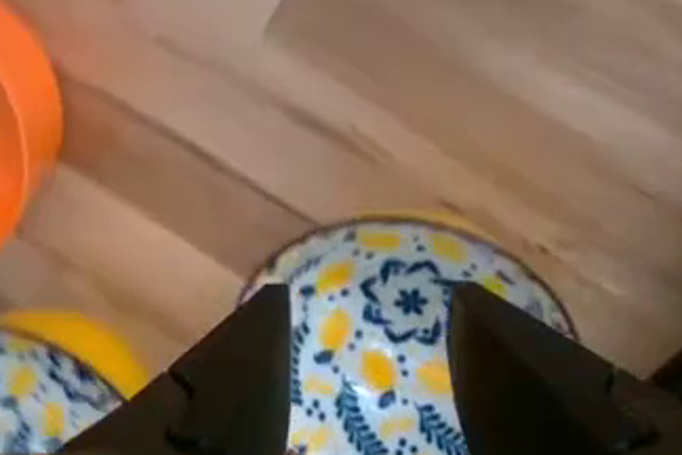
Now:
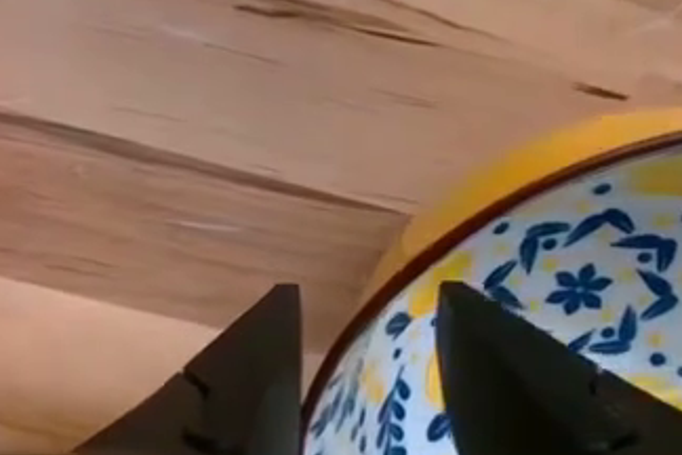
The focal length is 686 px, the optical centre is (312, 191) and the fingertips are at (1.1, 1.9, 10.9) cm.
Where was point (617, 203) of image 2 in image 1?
[429, 257]
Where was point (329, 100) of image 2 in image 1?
[313, 167]
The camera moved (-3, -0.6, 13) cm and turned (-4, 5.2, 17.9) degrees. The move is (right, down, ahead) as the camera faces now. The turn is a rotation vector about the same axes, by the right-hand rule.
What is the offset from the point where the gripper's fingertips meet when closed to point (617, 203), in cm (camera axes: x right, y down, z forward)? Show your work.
Match in image 1: (429, 257)
Lens distortion: small
With the camera's turn undone = (429, 257) rotated by (4, -5.2, -17.9) degrees = (373, 180)
Disparity in x = 373 - 617 = -244 px
Pixels from centre = 373 - 312 = 61 px
Depth = (focal length × move right - pixels from centre × move ahead) / disparity = (686 × (-3) - 61 × 13) / (-244) = (-2058 - 793) / (-244) = -2851 / (-244) = 11.7 cm
Right of the camera = (x - centre x) × depth / focal length = (617 - 312) × 11.7 / 686 = 5.2 cm
Down from the camera = (y - centre y) × depth / focal length = (203 - 191) × 11.7 / 686 = 0.2 cm
From the fingertips = (right, down, depth) - fingertips = (5.2, 0.2, 11.7) - (1.1, 1.9, 10.9) = (4.1, -1.7, 0.8) cm
Would the fingertips close on that exact spot? maybe
